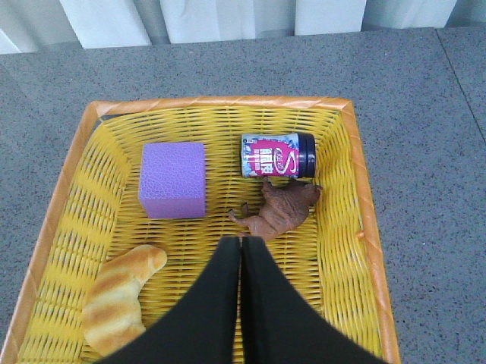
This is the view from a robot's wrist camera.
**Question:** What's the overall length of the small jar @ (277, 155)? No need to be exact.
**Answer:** 78 millimeters

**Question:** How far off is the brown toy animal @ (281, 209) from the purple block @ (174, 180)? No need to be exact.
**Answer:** 109 millimeters

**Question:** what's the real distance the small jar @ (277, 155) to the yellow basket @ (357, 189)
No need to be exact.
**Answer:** 87 millimeters

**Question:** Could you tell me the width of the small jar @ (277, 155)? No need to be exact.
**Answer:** 43 millimeters

